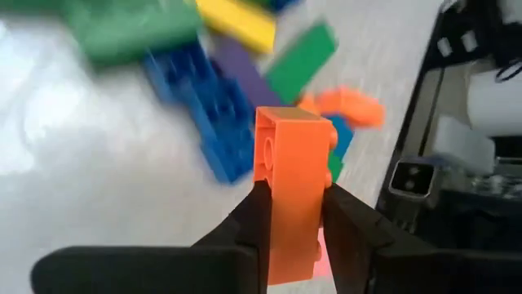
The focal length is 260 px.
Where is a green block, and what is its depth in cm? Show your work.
Location: (296, 66)
Edges: (287, 49), (315, 72)
Apparent span = √((315 - 287)² + (72 - 49)²) = 36 px
Actual span ≈ 3.2 cm
Distance from the camera = focal length × actual span / apparent span = 260 × 3.2 / 36 = 23.1 cm
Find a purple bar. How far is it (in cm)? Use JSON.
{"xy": [232, 58], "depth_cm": 18.0}
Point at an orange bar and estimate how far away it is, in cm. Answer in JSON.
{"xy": [296, 135], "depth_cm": 8.8}
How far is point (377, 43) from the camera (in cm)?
31.1
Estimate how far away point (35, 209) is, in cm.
13.2
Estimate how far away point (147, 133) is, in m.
0.16
